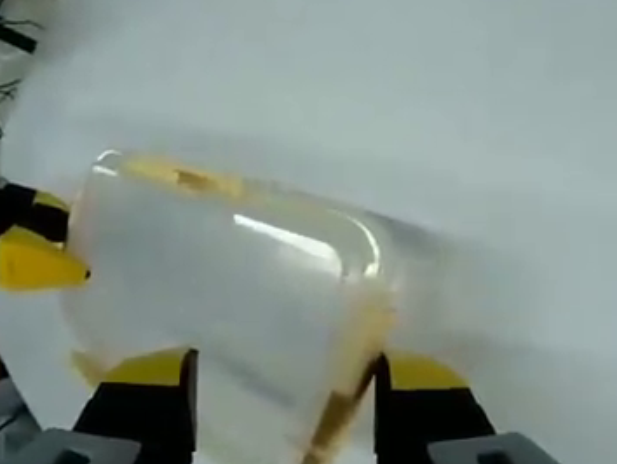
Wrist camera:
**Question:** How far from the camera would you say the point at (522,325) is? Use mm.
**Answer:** 146 mm

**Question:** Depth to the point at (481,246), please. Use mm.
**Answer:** 159 mm

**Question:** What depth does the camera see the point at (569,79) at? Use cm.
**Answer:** 14.2 cm

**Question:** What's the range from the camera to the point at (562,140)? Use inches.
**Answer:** 5.7 in

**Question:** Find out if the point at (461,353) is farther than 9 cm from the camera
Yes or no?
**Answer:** Yes

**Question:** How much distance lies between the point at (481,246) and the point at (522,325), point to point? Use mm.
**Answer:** 42 mm

